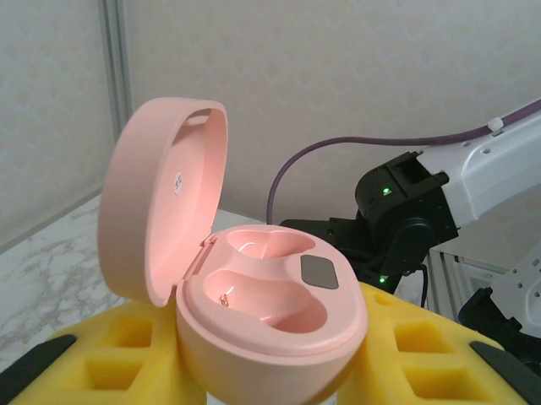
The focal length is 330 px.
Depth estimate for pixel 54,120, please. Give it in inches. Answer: 24.4 inches
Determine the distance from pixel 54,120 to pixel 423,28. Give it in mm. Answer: 680 millimeters
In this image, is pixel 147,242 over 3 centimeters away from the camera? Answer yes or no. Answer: yes
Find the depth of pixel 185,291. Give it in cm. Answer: 7.4 centimeters
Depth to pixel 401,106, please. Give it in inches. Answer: 23.7 inches
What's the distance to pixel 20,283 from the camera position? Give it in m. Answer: 0.498 meters
